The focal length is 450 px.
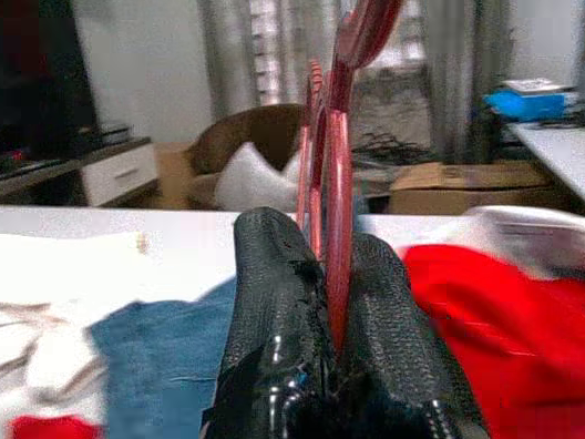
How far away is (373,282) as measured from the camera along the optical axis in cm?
7.1

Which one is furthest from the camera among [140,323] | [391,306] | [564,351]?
[140,323]

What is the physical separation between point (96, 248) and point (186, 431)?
0.343m

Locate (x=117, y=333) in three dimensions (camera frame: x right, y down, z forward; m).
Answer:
(-0.154, 0.100, 0.395)

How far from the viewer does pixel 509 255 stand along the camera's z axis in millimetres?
279

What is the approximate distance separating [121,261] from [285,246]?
0.515 m

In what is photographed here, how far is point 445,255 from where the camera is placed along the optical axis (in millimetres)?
269

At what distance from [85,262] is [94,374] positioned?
5.82 inches

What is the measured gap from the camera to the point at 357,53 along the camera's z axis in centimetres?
6.8

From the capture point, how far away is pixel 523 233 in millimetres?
270

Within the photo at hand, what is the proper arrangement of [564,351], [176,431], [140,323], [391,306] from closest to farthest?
[391,306] < [564,351] < [176,431] < [140,323]

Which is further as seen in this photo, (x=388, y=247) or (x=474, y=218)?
(x=474, y=218)

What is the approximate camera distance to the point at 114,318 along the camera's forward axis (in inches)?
16.42

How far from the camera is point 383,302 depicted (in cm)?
6.7

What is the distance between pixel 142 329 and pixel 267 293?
372mm

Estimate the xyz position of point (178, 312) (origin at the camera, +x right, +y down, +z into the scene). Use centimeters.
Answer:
(-11.1, 9.0, 43.9)

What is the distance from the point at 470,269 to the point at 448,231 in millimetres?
46

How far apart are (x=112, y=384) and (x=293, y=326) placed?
323 mm

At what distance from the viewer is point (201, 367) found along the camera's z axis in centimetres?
34.8

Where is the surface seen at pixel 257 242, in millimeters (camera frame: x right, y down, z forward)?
(-6, 4, 80)

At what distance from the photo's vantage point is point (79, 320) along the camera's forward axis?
44.2 centimetres

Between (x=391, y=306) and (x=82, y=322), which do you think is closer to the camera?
(x=391, y=306)
